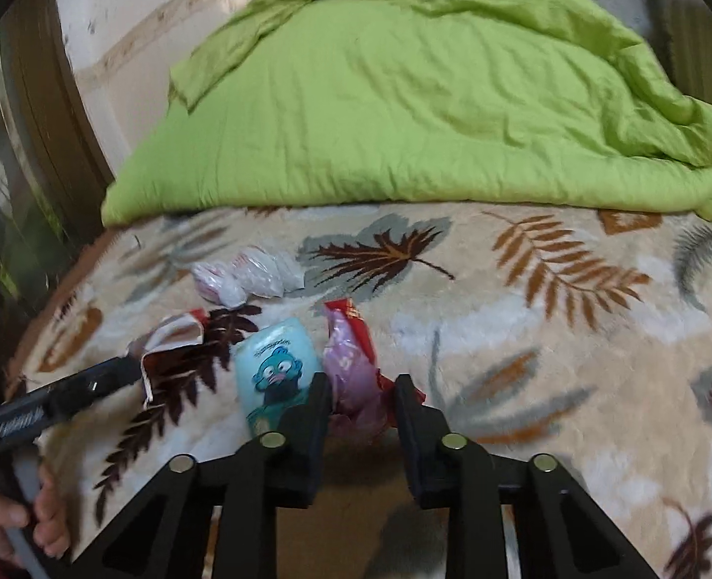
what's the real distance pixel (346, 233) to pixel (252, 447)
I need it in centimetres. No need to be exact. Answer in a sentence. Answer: A straight line from pixel (346, 233) to pixel (252, 447) would be 26 centimetres long.
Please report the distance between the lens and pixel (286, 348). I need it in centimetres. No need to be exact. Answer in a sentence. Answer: The range from the camera to pixel (286, 348) is 18 centimetres.
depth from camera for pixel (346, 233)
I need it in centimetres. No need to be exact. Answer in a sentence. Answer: The camera is separated from pixel (346, 233) by 31 centimetres.
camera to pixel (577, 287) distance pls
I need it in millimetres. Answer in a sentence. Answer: The range from the camera to pixel (577, 287) is 197 millimetres.
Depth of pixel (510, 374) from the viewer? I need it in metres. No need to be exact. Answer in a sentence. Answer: The camera sees pixel (510, 374) at a depth of 0.16 metres.
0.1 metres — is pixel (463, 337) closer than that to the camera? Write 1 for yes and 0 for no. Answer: 0
